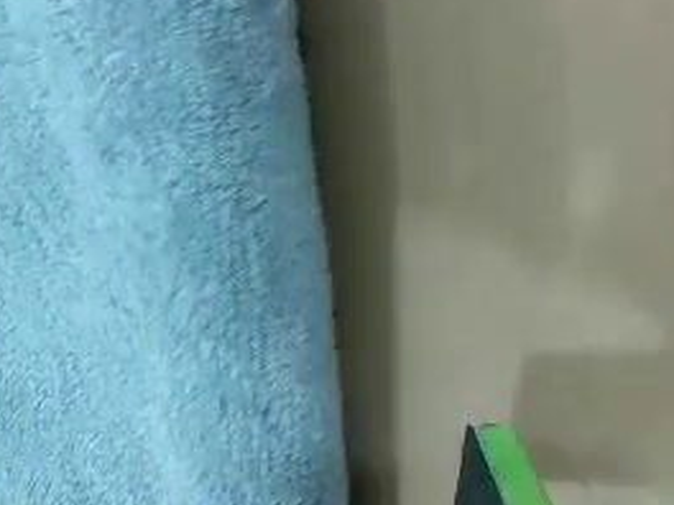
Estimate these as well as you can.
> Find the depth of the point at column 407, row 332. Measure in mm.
169 mm.
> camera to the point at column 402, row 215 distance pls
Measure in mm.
162 mm.
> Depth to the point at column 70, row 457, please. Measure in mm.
199 mm.
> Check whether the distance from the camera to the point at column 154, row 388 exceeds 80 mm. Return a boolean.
True
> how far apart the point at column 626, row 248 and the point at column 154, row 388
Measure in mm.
90 mm.
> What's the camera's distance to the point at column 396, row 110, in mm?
157 mm.
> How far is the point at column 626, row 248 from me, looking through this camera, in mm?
140 mm.
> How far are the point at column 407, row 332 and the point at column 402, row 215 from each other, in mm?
22 mm.
